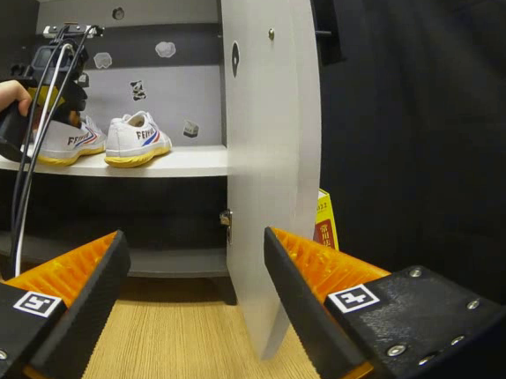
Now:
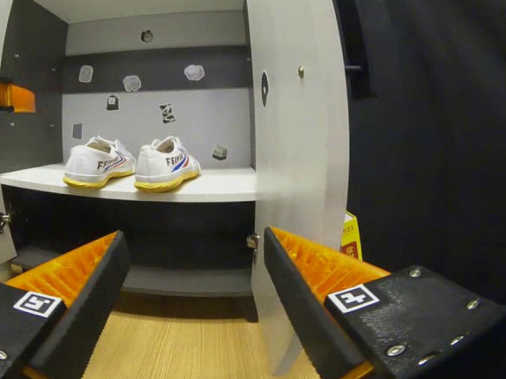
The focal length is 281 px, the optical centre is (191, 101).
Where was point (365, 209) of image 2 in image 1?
[337, 186]
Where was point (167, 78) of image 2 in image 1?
[138, 55]
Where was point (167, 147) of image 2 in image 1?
[138, 122]
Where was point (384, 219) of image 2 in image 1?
[357, 199]
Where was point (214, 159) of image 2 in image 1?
[185, 136]
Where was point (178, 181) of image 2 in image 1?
[149, 155]
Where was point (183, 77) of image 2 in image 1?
[154, 54]
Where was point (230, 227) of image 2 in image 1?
[202, 204]
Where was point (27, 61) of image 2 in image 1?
out of view
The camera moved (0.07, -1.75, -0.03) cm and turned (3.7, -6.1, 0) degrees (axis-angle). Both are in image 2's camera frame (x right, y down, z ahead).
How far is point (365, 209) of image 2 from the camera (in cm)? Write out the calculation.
In image 1: (337, 186)
Lens distortion: too large to triangulate
Depth by eye ≈ 69.2 cm
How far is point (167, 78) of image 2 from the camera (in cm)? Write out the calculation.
In image 1: (138, 55)
Lens distortion: too large to triangulate
Depth by eye ≈ 65.6 cm
